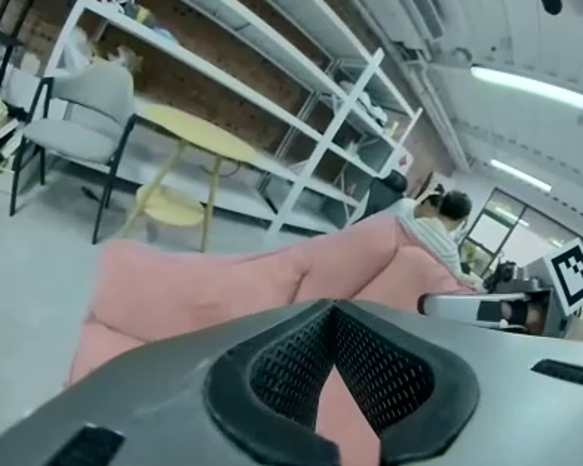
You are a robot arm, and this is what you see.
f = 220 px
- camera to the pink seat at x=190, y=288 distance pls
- 0.41 meters
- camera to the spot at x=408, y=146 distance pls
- 3.32 meters
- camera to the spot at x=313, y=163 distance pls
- 1.89 meters
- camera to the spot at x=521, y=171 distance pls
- 2.57 meters
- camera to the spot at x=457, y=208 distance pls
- 1.10 meters
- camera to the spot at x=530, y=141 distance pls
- 2.09 meters
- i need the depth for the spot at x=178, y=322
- 0.40 meters
